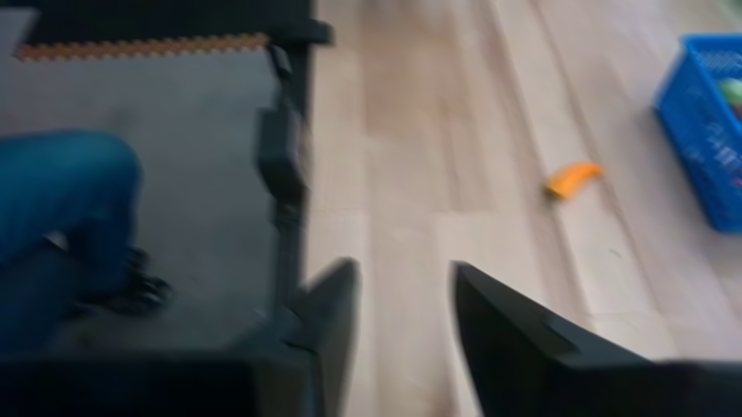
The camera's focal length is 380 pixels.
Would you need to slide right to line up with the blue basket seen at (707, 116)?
Yes
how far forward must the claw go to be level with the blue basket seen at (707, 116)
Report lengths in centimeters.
17.5 cm
